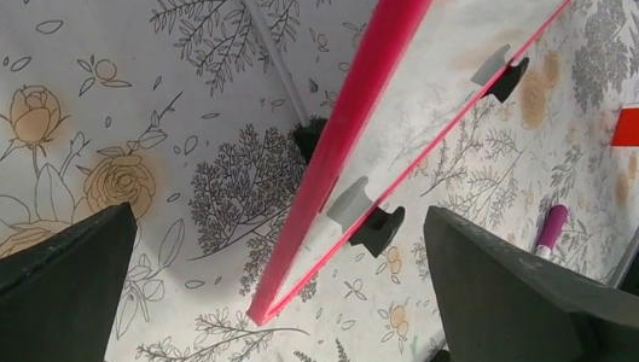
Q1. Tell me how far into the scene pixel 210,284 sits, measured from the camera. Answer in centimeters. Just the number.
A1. 21.7

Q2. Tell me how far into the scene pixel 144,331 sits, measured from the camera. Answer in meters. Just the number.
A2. 0.198

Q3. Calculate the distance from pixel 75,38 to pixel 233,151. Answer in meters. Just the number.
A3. 0.078

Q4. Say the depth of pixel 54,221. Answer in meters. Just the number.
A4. 0.172

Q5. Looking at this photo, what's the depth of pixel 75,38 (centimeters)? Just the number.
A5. 17.2

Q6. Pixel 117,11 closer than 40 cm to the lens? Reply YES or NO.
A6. YES

